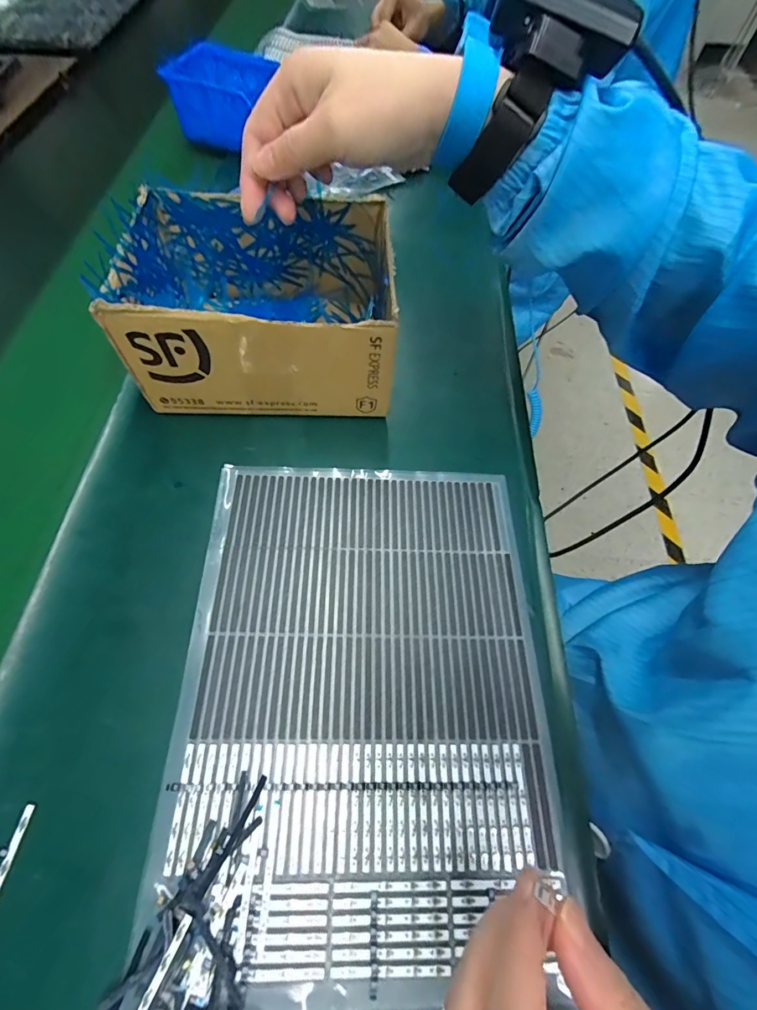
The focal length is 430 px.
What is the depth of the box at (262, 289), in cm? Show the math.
Edge pixels: (90, 308), (399, 308)
Real span ≈ 25.8 cm
Apparent span = 399 − 90 = 309 px
Distance = focal length × real span ÷ apparent span = 430 × 25.8 ÷ 309 = 35.9 cm
